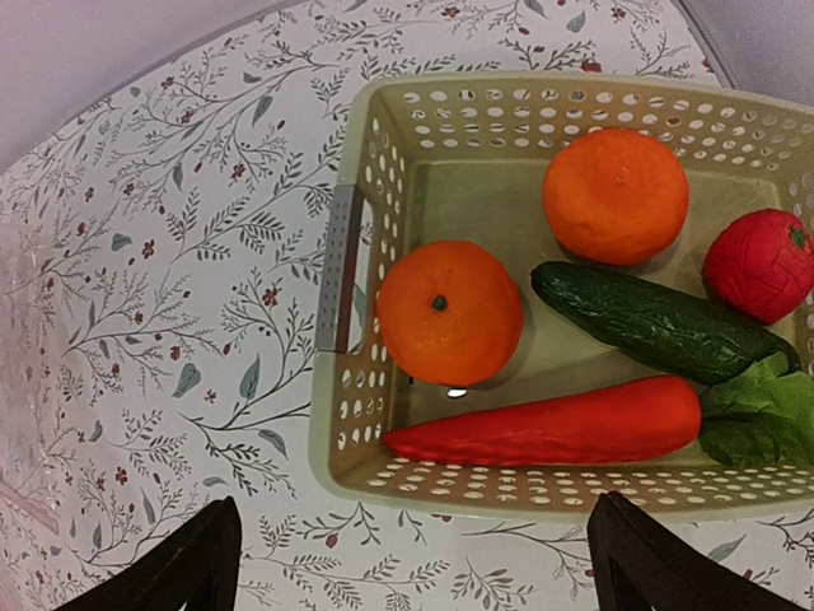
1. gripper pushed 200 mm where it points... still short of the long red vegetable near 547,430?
nope
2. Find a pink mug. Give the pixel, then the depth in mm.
I'd need a view that shows the pink mug, and this one doesn't.
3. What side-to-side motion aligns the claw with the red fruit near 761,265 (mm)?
178 mm right
